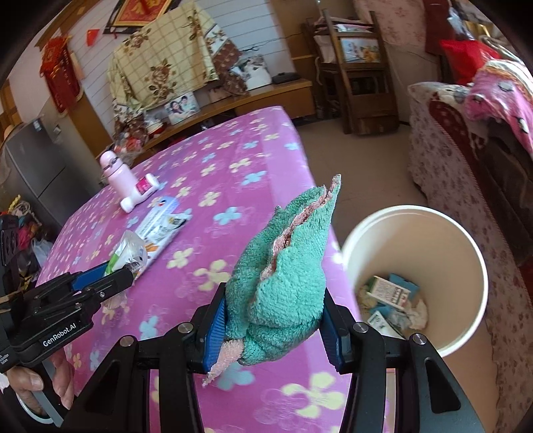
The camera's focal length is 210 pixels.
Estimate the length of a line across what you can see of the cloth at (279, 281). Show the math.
Actual size ≈ 4.9 cm
Endpoints: (233, 271), (324, 292)
Size in pixels = √((324 - 233)² + (292 - 271)²) = 93 px
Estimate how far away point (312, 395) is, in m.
0.129
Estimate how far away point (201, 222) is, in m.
0.315
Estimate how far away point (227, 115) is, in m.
1.272
